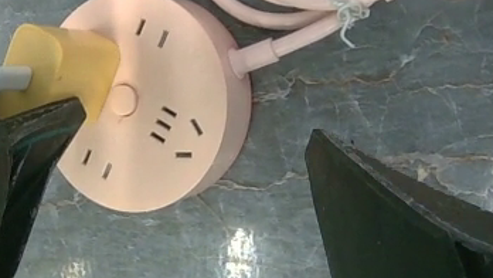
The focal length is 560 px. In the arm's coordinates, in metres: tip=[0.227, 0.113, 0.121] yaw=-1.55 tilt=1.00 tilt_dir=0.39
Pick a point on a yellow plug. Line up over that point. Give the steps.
Yellow plug: pixel (72, 63)
Where the gripper would land: (282, 120)
Error right in the picture ≈ -0.068 m
Error up in the picture ≈ 0.024 m
Picture right, in the arm's axes = (cos(yaw), sin(yaw)) = (cos(-1.55), sin(-1.55)) = (0.021, -1.000)
Picture up, in the arm's axes = (-sin(yaw), cos(yaw)) = (1.000, 0.021)
Move = error right * picture right + error up * picture up = -0.068 * (0.021, -1.000) + 0.024 * (1.000, 0.021) = (0.023, 0.069) m
Goal = tip + move = (0.227, 0.113) + (0.023, 0.069) = (0.250, 0.182) m
Length of the move = sqrt(0.023^2 + 0.069^2) = 0.073 m
Lined up before the move (within 0.02 m)? 0.073 >= 0.02, so no
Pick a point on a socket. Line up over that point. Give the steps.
Socket: pixel (166, 135)
Where the gripper would land: (282, 120)
Error right in the picture ≈ -0.042 m
Error up in the picture ≈ -0.006 m
Picture right, in the arm's axes = (cos(yaw), sin(yaw)) = (cos(-1.55), sin(-1.55)) = (0.021, -1.000)
Picture up, in the arm's axes = (-sin(yaw), cos(yaw)) = (1.000, 0.021)
Move = error right * picture right + error up * picture up = -0.042 * (0.021, -1.000) + (-0.006) * (1.000, 0.021) = (-0.007, 0.042) m
Goal = tip + move = (0.227, 0.113) + (-0.007, 0.042) = (0.220, 0.155) m
Length of the move = sqrt((-0.007)^2 + 0.042^2) = 0.043 m
Lined up before the move (within 0.02 m)? 0.043 >= 0.02, so no
